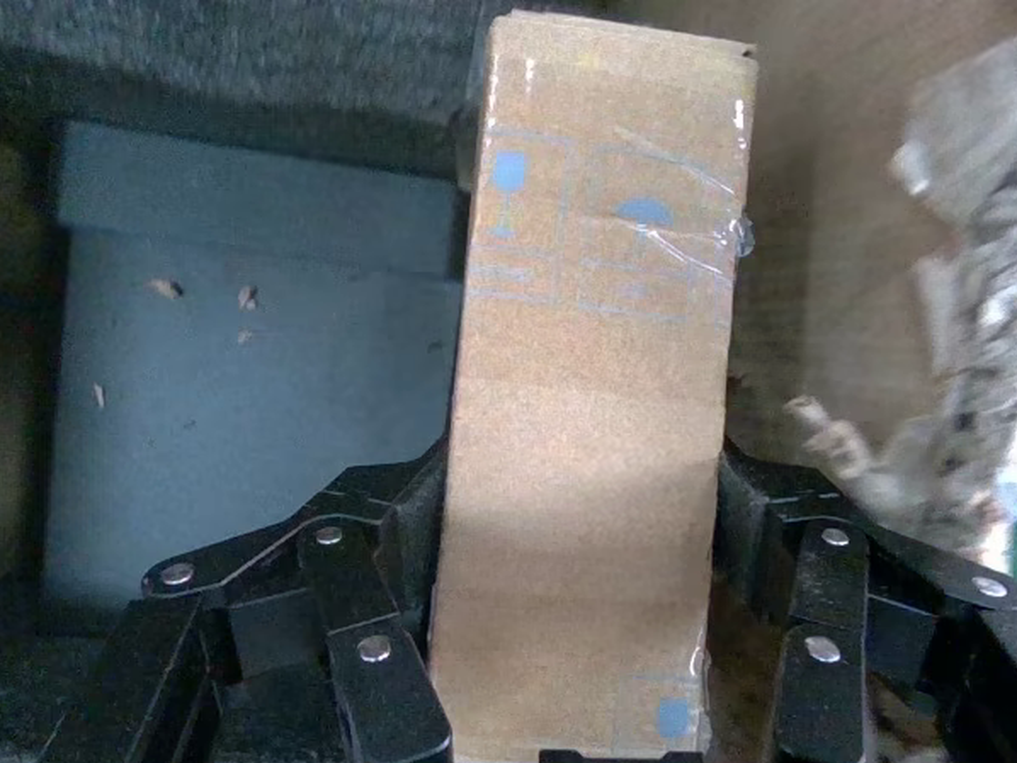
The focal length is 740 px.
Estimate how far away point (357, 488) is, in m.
0.13
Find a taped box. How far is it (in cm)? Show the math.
Pixel: (570, 604)
Endpoints: (456, 384), (724, 405)
Apparent size = √((724 - 456)² + (405 - 384)²) = 269 px
Real size ≈ 5.1 cm
Distance from the camera = focal length × real size / apparent size = 740 × 5.1 / 269 = 14.0 cm
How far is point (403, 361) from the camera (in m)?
0.36
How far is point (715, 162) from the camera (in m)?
0.14
